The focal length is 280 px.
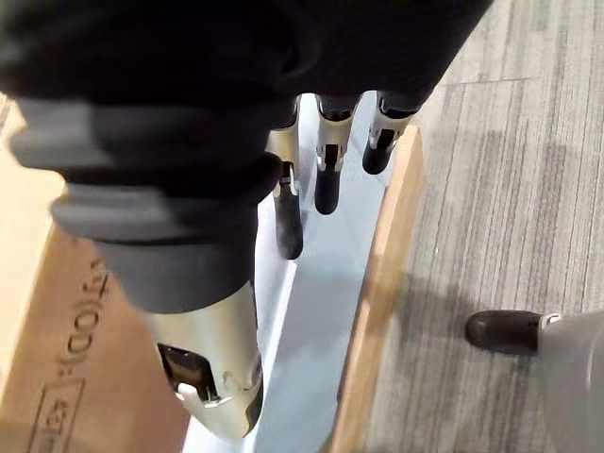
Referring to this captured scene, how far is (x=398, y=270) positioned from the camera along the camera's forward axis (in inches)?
21.22

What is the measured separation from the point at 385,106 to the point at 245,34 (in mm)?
77

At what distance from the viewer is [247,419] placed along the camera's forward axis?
3.29 inches

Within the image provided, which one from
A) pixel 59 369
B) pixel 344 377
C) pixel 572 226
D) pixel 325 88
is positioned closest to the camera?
pixel 325 88

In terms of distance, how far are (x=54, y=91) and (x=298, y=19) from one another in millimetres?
38

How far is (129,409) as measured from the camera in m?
0.134

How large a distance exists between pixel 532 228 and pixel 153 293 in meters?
0.621

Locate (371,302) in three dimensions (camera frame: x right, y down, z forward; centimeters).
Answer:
(10.6, 9.1, 39.5)

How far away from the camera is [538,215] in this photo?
0.494 metres

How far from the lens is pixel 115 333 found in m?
0.123

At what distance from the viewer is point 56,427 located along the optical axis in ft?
0.358

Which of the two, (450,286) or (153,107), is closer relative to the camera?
(153,107)

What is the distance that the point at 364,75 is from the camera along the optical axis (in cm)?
6.4

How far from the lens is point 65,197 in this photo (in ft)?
0.161

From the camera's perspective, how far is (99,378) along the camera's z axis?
120 millimetres

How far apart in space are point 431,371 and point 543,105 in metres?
0.531

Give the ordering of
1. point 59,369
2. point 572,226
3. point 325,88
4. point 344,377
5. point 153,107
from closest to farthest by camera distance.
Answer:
point 153,107, point 325,88, point 59,369, point 344,377, point 572,226

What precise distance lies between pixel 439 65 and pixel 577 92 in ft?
2.244

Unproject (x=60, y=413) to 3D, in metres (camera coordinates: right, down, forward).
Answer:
(-0.091, 0.069, 0.109)

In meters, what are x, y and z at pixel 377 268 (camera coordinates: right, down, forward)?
(0.116, 0.044, 0.398)

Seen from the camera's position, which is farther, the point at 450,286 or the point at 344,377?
the point at 450,286

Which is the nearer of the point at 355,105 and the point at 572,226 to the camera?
the point at 355,105

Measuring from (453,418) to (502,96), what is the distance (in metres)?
0.604
